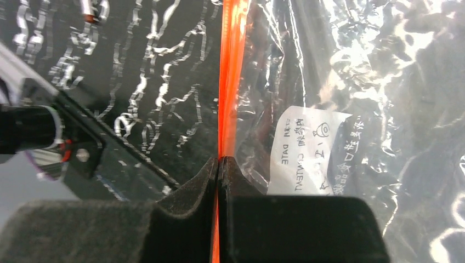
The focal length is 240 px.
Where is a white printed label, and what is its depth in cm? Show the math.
Pixel: (307, 127)
Opposite edges: (272, 146), (328, 158)
Apparent size = sqrt((328 - 272)^2 + (158 - 146)^2) = 57 px
Real size: about 5.2 cm
Depth = focal length * real size / apparent size = 240 * 5.2 / 57 = 21.9 cm
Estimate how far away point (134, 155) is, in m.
0.314
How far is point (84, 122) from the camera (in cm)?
33.9
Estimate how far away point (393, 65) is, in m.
0.192
